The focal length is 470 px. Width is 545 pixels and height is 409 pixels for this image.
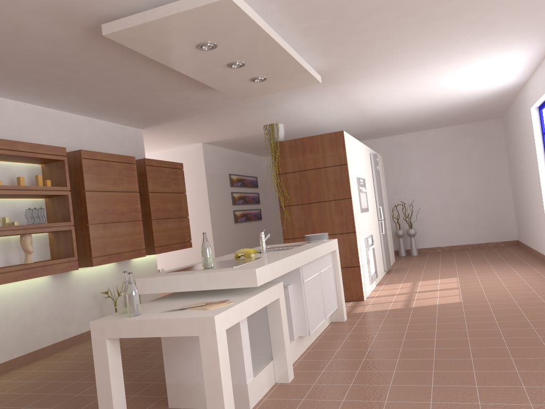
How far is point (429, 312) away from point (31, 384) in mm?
3509

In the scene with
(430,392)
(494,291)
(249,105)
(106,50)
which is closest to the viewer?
(430,392)

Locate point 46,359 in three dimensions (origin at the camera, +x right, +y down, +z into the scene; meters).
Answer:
(-2.13, 1.46, 4.45)

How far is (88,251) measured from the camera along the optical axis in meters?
4.79

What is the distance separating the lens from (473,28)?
4077mm

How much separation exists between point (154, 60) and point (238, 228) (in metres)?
5.39

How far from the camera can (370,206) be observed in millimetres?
6782

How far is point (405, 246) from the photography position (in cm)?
987

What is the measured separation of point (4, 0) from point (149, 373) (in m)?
2.70

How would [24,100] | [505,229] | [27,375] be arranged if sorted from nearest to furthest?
1. [27,375]
2. [24,100]
3. [505,229]

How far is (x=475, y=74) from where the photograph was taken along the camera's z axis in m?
5.64

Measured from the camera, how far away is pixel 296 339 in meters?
3.59

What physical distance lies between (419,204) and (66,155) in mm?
7227

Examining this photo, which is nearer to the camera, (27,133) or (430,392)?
(430,392)

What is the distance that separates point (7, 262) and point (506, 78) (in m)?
6.02

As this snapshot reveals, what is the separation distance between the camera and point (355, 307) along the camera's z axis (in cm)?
519

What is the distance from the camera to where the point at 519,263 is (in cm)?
684

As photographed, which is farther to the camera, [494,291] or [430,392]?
[494,291]

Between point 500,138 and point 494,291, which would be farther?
point 500,138

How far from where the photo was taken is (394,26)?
382cm

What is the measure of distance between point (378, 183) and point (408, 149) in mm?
2725

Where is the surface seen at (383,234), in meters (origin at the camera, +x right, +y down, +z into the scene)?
(1.74, 0.46, 7.42)

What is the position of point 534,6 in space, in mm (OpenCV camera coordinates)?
(2071, -1569, 3736)
